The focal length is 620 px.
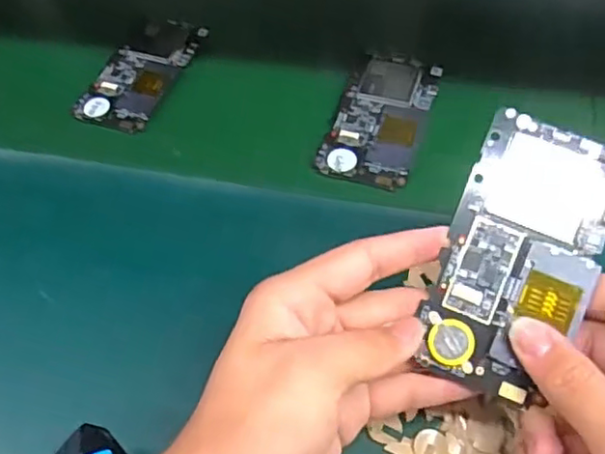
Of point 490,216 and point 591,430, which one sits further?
point 490,216

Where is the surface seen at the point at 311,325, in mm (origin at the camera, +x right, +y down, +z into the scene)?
(4, 41, 261)

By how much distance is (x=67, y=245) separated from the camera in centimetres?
39.1

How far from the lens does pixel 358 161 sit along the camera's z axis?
43.4cm

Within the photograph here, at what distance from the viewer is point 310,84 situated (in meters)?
0.48

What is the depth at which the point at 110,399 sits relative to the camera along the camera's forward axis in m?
0.36

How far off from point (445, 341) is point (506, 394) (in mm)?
36

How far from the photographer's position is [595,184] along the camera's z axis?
29.1 cm

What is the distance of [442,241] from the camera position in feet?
0.96

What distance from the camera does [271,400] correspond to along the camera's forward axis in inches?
8.80

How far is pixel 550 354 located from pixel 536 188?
0.08 metres

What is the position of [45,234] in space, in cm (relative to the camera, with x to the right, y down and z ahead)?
(-16.7, 0.5, 39.6)

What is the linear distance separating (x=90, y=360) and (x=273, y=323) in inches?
6.57

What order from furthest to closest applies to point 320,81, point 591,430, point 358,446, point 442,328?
1. point 320,81
2. point 358,446
3. point 442,328
4. point 591,430

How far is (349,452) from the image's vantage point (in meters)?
0.32

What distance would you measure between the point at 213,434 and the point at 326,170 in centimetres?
23.9

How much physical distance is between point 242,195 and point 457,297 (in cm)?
16.9

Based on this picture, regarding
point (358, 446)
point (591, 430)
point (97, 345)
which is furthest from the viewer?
point (97, 345)

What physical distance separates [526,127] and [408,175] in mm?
132

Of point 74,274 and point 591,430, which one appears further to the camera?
point 74,274

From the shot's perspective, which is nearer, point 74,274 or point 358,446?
point 358,446

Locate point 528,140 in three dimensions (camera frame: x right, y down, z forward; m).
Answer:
(0.105, -0.040, 0.295)

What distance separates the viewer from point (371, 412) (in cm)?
29.0
